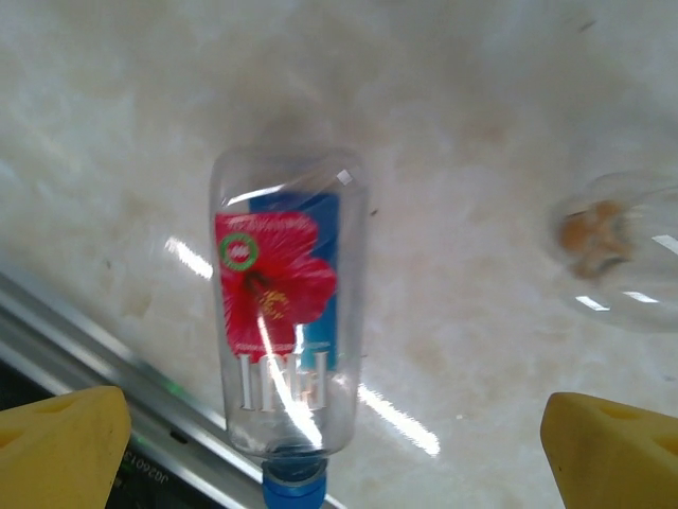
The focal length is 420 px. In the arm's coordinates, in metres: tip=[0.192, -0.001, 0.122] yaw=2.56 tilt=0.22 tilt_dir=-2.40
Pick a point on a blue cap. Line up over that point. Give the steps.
Blue cap: pixel (295, 485)
Spot straight below the gripper: (327, 319)
Error right in the picture: about -0.013 m
Error up in the picture: about -0.082 m
Picture right, in the arm's axes = (cos(yaw), sin(yaw)) = (cos(2.56), sin(2.56)) = (-0.836, 0.549)
Picture up, in the arm's axes = (-sin(yaw), cos(yaw)) = (-0.549, -0.836)
Move = error right * picture right + error up * picture up = -0.013 * (-0.836, 0.549) + (-0.082) * (-0.549, -0.836) = (0.056, 0.061) m
New position = tip + move = (0.192, -0.001) + (0.056, 0.061) = (0.248, 0.060) m
Length of the move = sqrt(0.056^2 + 0.061^2) = 0.083 m
Lined up already (within 0.02 m)? 0.083 >= 0.02, so no
